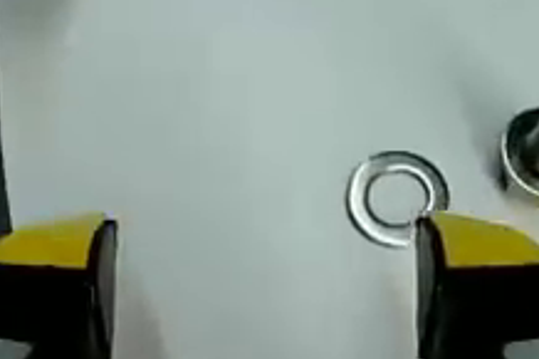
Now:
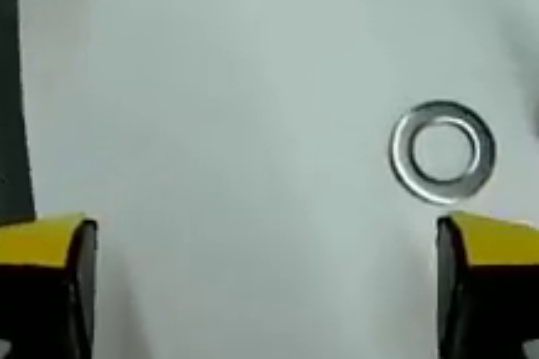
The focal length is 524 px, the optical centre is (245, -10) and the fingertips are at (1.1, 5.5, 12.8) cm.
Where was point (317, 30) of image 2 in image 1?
[275, 90]
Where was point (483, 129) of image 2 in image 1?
[436, 175]
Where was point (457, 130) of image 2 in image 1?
[411, 178]
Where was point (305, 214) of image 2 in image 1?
[270, 260]
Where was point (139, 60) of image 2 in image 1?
[108, 123]
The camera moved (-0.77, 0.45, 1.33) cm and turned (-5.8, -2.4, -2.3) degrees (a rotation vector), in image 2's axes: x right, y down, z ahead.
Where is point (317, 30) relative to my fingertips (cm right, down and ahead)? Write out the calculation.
Match in image 1: (275, 90)
Lens distortion: small
Corrected for the turn = (275, 90) rotated by (5.8, 2.4, 2.3) degrees = (294, 38)
Shift in x = 294 - 317 = -23 px
Pixels from centre = 294 - 245 = 49 px
Depth = (focal length × move right - pixels from centre × move ahead) / shift = (524 × (-0.77) - 49 × 1.33) / (-23) = (-403.48 - 65.17) / (-23) = -468.65 / (-23) = 20.4 cm
Right of the camera = (x - centre x) × depth / focal length = (317 - 245) × 20.4 / 524 = 2.8 cm
Down from the camera = (y - centre y) × depth / focal length = (30 - (-10)) × 20.4 / 524 = 1.6 cm
From the fingertips = (right, down, depth) - fingertips = (2.8, 1.6, 20.4) - (1.1, 5.5, 12.8) = (1.7, -3.9, 7.6) cm
If I closed now, would that point be between the fingertips? no
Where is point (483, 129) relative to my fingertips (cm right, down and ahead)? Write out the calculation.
Match in image 1: (436, 175)
Lens distortion: too large to triangulate
Estimated depth ≈ 16.2 cm
Right of the camera ≈ 8.1 cm
Down from the camera ≈ 4.8 cm
From the fingertips = (right, down, depth) - fingertips = (8.1, 4.8, 16.2) - (1.1, 5.5, 12.8) = (7.0, -0.7, 3.4) cm
If I closed now, would that point be between the fingertips? no
